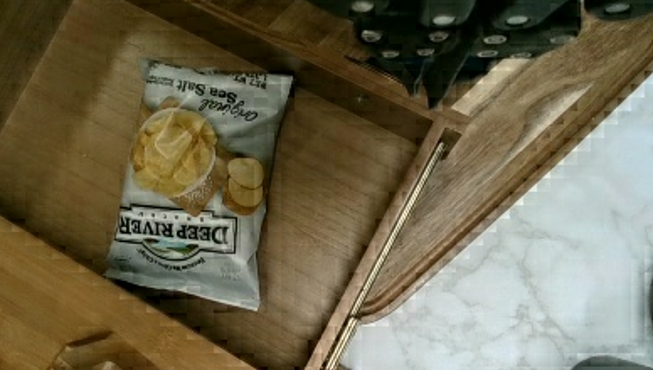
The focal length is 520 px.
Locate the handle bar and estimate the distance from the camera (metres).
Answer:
(387, 249), 0.347 metres

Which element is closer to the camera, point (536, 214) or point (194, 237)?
point (194, 237)

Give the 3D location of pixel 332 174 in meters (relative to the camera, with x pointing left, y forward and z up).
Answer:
(-0.005, 0.410, 0.009)

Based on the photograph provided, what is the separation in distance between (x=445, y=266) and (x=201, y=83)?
9.48 inches

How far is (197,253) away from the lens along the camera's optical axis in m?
0.373

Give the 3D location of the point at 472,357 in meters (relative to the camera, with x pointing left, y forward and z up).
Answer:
(-0.116, 0.414, -0.137)

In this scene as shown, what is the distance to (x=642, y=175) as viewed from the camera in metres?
0.415

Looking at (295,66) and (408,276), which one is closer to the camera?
(295,66)

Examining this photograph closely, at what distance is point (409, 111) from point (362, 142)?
0.268 ft

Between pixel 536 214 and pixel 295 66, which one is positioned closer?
pixel 295 66

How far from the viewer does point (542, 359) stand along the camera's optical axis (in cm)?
40.9

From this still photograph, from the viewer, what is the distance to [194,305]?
40.5 centimetres

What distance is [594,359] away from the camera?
0.405 metres

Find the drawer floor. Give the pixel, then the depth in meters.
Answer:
(329, 199), 0.409 meters

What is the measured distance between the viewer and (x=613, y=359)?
39.9 centimetres

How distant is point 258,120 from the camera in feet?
1.268

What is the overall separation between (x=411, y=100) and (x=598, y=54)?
0.616ft

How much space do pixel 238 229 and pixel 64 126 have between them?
0.186 metres

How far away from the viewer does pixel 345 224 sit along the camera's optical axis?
405 mm
